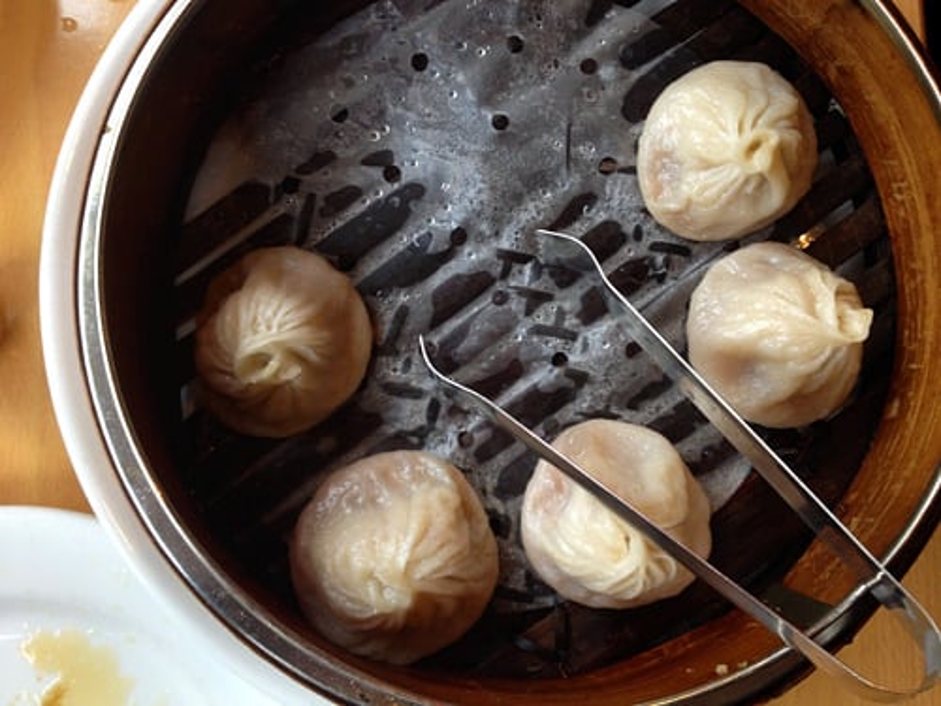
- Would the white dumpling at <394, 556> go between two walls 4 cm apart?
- No.
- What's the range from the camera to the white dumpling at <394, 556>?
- 43.1 cm.
